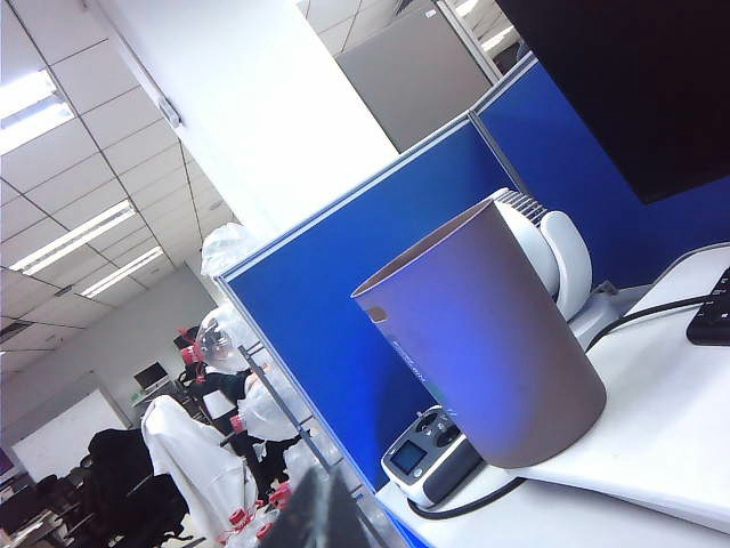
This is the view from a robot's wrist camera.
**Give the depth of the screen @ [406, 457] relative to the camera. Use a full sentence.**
From where the picture was taken, the screen @ [406, 457] is about 31.0 in away.

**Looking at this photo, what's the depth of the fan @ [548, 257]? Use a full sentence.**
Measured from the camera, the fan @ [548, 257] is 31.0 in away.

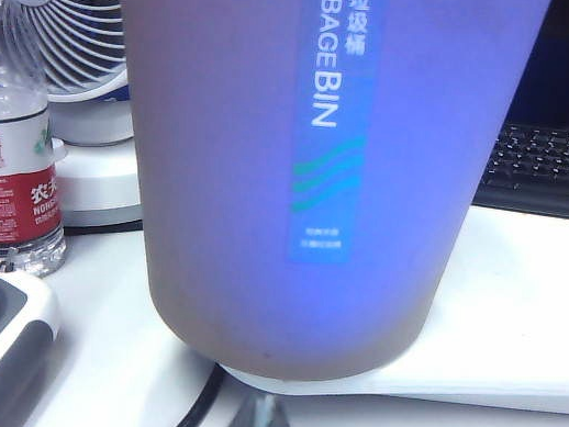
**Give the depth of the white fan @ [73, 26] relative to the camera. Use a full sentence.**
From where the picture was taken, the white fan @ [73, 26] is about 14.7 in away.

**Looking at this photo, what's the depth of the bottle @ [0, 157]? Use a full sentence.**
Measured from the camera, the bottle @ [0, 157] is 12.3 in away.

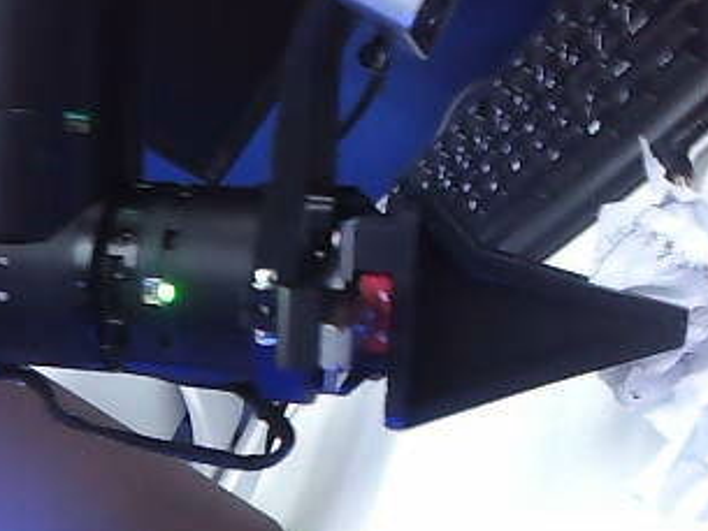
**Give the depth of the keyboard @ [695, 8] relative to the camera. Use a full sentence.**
From where the picture was taken, the keyboard @ [695, 8] is about 17.3 in away.

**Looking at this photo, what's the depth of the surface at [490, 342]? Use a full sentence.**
Measured from the camera, the surface at [490, 342] is 11.0 in away.

